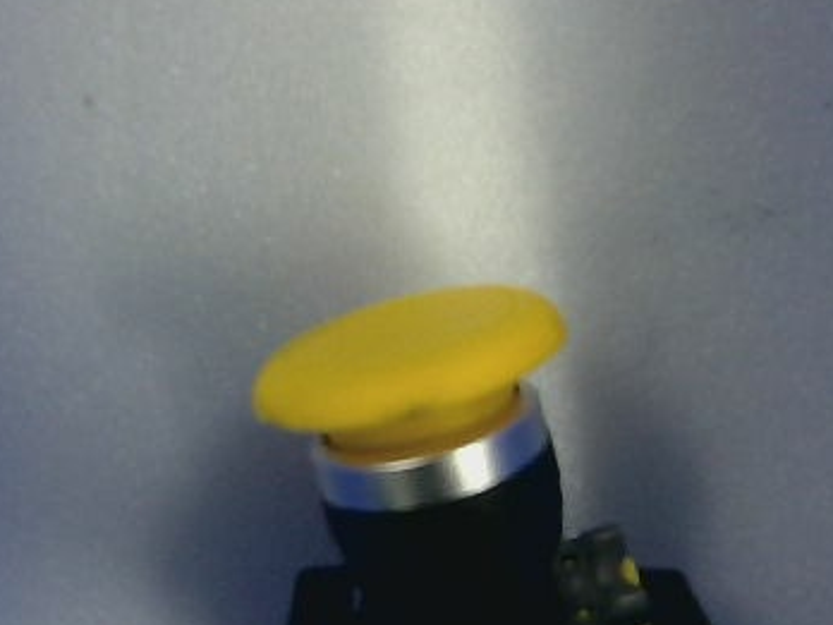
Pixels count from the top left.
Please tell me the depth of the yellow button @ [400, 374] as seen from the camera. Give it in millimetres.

About 136 millimetres.

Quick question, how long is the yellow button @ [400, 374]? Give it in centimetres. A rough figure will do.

Estimated 4 centimetres.

